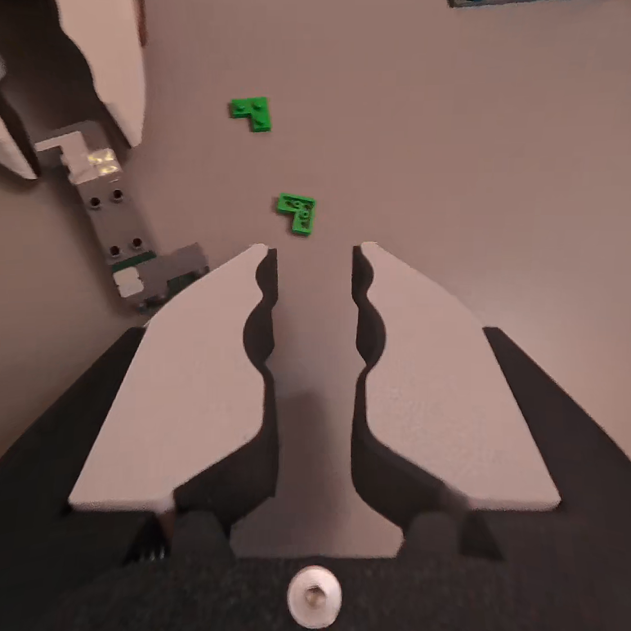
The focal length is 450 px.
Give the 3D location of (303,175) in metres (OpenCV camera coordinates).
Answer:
(-0.006, -0.063, 0.196)

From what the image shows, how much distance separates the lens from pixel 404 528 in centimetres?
7.7

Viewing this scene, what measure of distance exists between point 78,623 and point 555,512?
2.34 inches

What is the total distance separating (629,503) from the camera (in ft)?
0.21

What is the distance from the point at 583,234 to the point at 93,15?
217 mm

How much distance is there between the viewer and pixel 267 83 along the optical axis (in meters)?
0.20

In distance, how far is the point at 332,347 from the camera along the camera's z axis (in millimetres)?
183

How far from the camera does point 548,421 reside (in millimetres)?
76

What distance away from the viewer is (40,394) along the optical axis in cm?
16.7

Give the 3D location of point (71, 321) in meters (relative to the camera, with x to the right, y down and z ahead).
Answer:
(-0.093, 0.001, 0.173)

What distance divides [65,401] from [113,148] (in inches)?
5.73

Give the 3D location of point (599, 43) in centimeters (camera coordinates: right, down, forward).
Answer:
(15.2, -14.7, 23.2)

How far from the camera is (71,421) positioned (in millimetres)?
76

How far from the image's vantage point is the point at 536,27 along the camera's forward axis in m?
0.23

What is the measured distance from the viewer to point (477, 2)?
0.22 meters

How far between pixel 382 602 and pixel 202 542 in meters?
0.02
